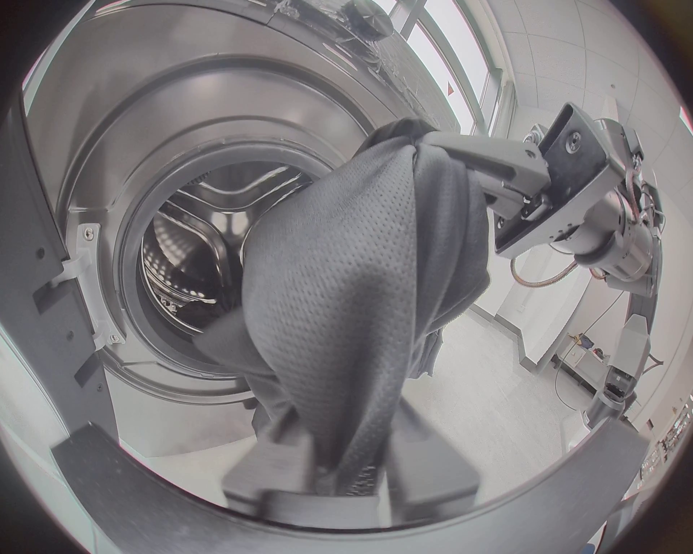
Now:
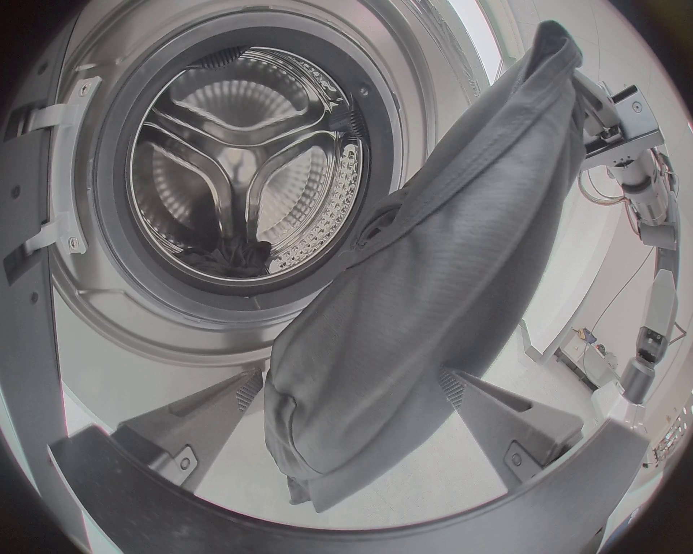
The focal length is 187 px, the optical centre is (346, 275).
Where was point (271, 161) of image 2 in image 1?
[261, 218]
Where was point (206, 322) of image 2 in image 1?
[218, 375]
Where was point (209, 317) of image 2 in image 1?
[220, 372]
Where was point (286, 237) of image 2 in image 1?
hidden
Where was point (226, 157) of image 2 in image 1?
[219, 218]
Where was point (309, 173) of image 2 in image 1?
hidden
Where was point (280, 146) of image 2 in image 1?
[268, 204]
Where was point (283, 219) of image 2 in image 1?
hidden
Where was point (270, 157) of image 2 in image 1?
[260, 215]
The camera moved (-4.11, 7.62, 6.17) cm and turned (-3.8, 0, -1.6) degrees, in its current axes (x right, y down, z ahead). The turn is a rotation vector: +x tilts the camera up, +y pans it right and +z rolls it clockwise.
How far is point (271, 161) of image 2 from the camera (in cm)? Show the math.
Same point in image 1: (261, 218)
Lens distortion: too large to triangulate
Depth by eye ≈ 35.1 cm
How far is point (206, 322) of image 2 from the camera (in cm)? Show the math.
Same point in image 1: (218, 375)
Lens distortion: too large to triangulate
Depth by eye ≈ 16.7 cm
